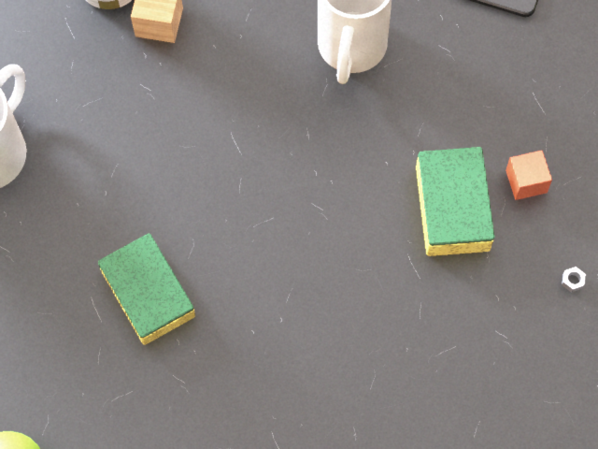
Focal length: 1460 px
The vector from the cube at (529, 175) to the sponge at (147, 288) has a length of 37 centimeters.
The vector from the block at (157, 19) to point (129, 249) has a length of 24 centimeters.
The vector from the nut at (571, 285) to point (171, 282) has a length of 37 centimeters.
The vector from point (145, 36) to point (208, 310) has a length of 29 centimeters.
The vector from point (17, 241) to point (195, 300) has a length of 18 centimeters.
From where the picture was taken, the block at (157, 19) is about 143 centimeters away.
